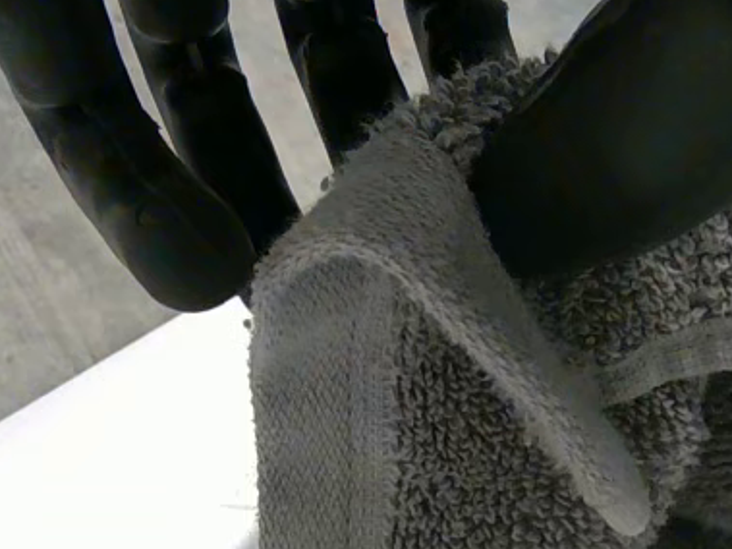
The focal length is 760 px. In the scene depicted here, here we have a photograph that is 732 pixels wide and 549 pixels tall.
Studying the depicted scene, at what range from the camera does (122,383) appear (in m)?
0.565

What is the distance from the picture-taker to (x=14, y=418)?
594 millimetres

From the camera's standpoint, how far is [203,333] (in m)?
0.598

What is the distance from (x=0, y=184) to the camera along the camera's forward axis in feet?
1.988

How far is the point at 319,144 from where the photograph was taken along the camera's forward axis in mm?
764

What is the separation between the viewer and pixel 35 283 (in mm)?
619

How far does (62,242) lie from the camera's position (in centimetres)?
63.1

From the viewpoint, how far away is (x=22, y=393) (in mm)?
610

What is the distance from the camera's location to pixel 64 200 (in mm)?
632
